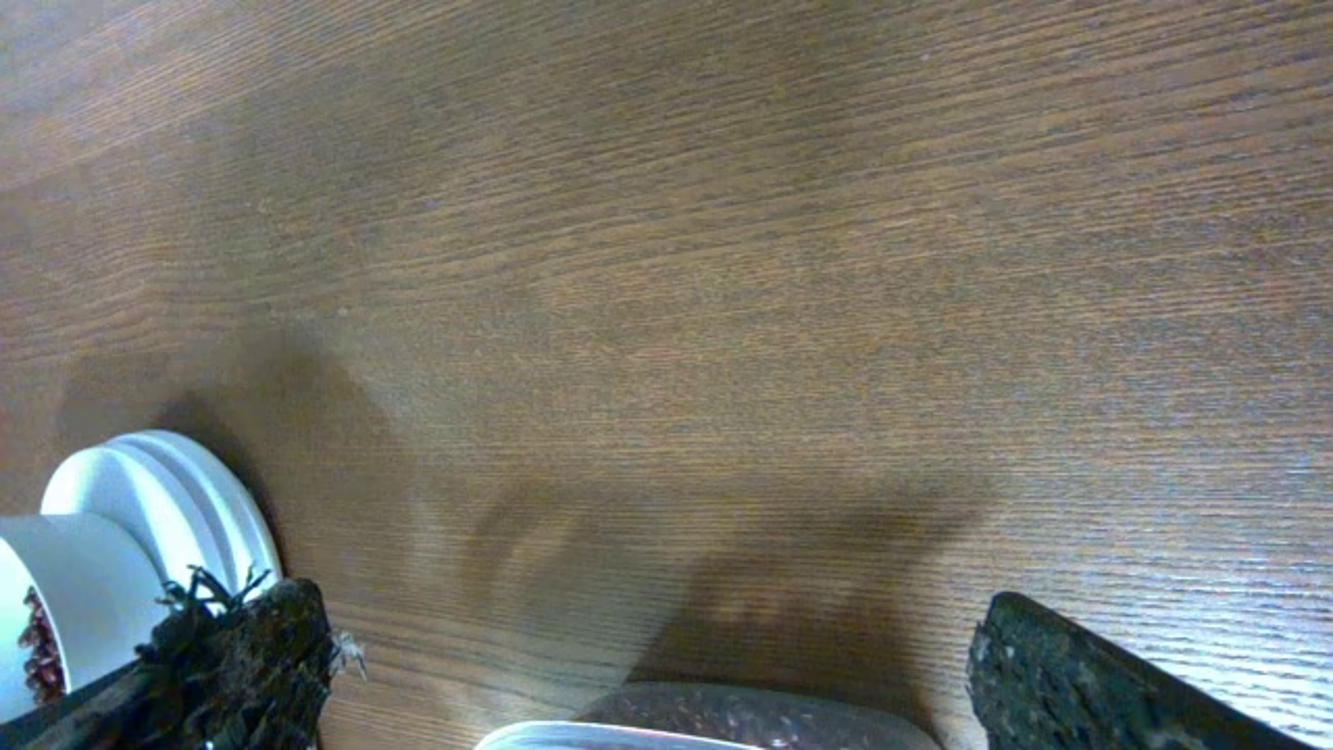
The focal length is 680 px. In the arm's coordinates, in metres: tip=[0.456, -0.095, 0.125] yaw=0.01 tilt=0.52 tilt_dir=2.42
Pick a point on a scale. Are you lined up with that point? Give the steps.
Scale: at (180, 511)
Going straight down, the gripper lands at: (826, 448)
Offset right in the picture ≈ -0.277 m
Offset up in the picture ≈ -0.046 m
Picture right, in the arm's axes = (cos(yaw), sin(yaw)) = (cos(0.01), sin(0.01)) = (1.000, 0.010)
Picture up, in the arm's axes = (-sin(yaw), cos(yaw)) = (-0.010, 1.000)
Move = offset right × picture right + offset up × picture up = -0.277 × (1.000, 0.010) + (-0.046) × (-0.010, 1.000) = (-0.277, -0.049) m
New position = tip + move = (0.456, -0.095) + (-0.277, -0.049) = (0.179, -0.144) m
Distance to move = √((-0.277)² + (-0.049)²) = 0.281 m
Lined up (within 0.02 m)? 0.281 ≥ 0.02, so no
